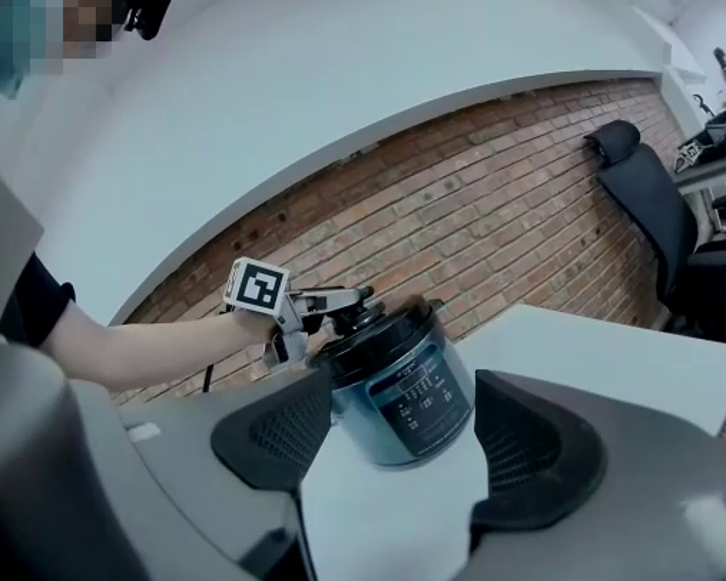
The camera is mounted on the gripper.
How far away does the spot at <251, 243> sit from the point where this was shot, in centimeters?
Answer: I'd say 70.7 centimeters.
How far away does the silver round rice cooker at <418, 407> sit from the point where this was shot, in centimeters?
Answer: I'd say 25.7 centimeters.
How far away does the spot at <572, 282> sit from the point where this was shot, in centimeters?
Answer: I'd say 55.5 centimeters.
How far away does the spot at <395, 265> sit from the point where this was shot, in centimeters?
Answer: I'd say 64.3 centimeters.
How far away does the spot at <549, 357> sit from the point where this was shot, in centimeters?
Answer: I'd say 31.3 centimeters.
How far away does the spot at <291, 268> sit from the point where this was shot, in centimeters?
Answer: I'd say 69.1 centimeters.
